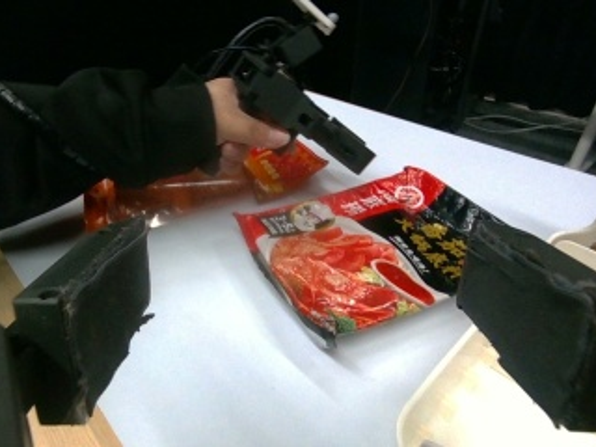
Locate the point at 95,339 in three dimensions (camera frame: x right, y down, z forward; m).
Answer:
(-0.036, 0.021, 0.069)

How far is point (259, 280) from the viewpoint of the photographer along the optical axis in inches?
13.16

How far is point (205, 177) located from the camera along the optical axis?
0.42 m

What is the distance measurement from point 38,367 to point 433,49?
1785 mm

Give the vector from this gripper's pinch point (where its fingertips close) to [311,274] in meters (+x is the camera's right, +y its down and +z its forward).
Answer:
(0.011, 0.029, 0.185)

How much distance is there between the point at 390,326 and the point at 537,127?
6.512ft

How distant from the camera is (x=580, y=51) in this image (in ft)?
6.04

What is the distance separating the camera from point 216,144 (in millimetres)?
333

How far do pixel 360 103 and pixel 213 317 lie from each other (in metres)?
1.56

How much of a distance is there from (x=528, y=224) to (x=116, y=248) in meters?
0.40

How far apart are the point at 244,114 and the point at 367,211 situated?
0.14m

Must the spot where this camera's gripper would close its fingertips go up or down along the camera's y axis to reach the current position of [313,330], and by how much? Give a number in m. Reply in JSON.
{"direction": "down", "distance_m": 0.060}

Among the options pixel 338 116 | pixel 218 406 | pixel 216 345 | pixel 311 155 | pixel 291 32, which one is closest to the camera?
pixel 218 406

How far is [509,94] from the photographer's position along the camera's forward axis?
210.4cm

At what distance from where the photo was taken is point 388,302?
10.99 inches

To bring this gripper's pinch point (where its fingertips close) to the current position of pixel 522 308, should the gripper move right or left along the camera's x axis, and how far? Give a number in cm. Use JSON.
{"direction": "right", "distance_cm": 4.3}

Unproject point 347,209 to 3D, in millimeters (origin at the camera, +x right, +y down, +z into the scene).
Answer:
(43, -12, 369)

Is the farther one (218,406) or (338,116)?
(338,116)

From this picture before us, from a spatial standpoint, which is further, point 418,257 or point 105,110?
point 418,257

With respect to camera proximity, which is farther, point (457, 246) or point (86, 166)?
point (457, 246)

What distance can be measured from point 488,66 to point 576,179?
1.92 metres

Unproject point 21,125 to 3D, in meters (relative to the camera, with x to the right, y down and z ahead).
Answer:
(-0.203, -0.072, 0.279)

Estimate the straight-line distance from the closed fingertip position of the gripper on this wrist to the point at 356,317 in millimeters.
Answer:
172

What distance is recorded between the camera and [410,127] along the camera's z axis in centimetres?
56.0

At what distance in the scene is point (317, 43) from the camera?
0.31 metres

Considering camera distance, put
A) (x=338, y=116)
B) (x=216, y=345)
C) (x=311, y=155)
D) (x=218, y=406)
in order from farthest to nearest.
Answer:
(x=338, y=116) → (x=311, y=155) → (x=216, y=345) → (x=218, y=406)

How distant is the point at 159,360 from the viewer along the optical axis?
0.896 feet
